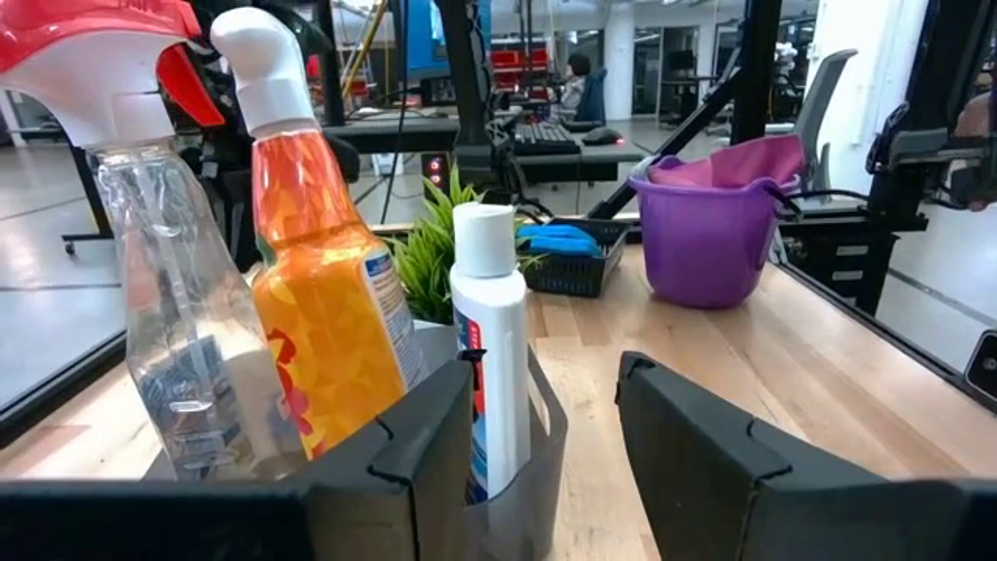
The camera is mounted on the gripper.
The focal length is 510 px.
* **end effector centering move for the round cap located at (483, 220):** left: 2 cm; up: 1 cm
* **the white bottle located at (486, 279) forward offset from the fingertips along the tool axis:** 11 cm
* **the orange spray bottle located at (327, 290) left/right from fingers:** left: 9 cm
* **the white bottle located at (486, 279) side relative to gripper (left/right):** left
